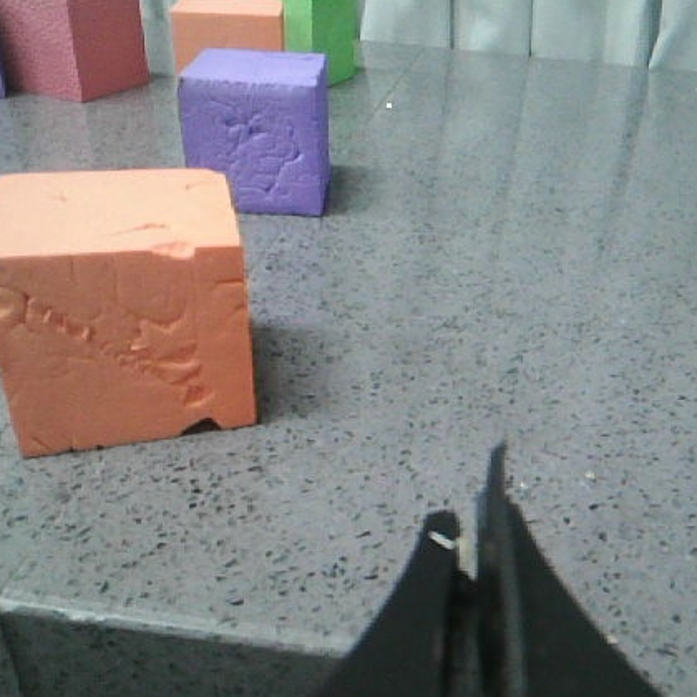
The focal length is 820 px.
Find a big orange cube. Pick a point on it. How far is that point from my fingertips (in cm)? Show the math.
Where the fingertips would meet: pixel (480, 571), depth ≈ 11.7 cm
Big orange cube: pixel (108, 271), depth ≈ 20.4 cm
Ahead = object depth − fingertip depth = 20.4 − 11.7 = 8.7 cm
Right of the fingertips ≈ -9.0 cm
Down from the fingertips ≈ -5.1 cm
Distance = √(ahead² + right² + down²) = √(8.7² + (-9.0)² + (-5.1)²) = 13.5 cm
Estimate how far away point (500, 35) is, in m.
0.714
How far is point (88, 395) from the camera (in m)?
0.219
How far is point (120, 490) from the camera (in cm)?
21.5
